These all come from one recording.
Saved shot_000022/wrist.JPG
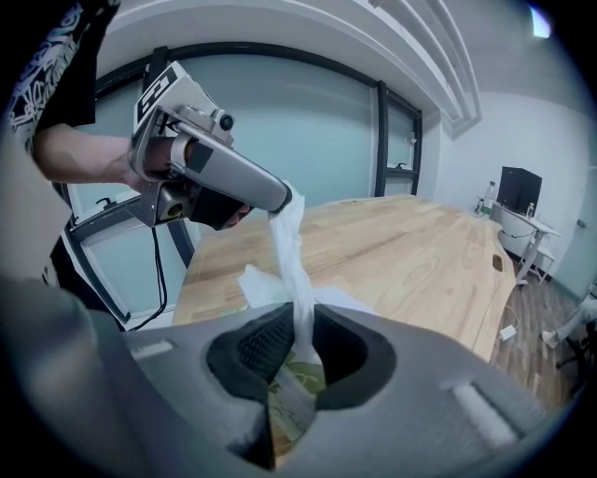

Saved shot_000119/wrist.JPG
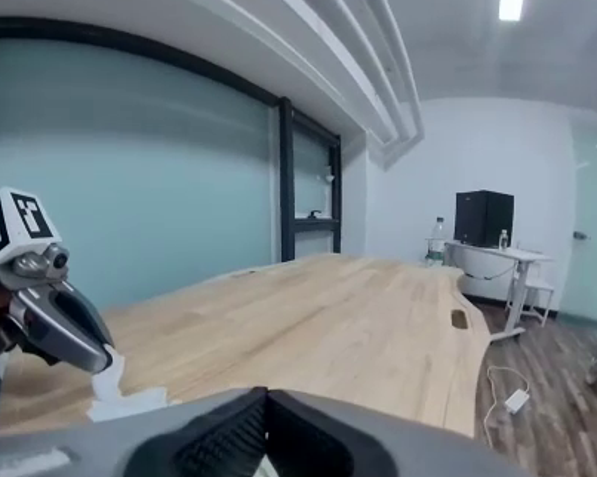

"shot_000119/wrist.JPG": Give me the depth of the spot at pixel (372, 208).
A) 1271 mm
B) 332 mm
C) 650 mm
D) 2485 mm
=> D)
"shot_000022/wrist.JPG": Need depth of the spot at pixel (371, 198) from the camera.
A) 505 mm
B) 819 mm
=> B)
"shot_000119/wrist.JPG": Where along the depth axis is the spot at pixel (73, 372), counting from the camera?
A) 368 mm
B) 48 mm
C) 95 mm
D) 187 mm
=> D)
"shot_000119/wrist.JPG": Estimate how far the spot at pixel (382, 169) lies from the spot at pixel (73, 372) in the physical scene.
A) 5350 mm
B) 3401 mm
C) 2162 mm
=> B)
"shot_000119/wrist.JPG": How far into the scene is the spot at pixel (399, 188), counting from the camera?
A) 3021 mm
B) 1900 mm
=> A)
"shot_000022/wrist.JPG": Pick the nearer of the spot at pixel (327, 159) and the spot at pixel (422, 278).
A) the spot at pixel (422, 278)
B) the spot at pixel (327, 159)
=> A)
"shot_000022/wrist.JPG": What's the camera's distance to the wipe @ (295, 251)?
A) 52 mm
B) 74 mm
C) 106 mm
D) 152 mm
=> C)
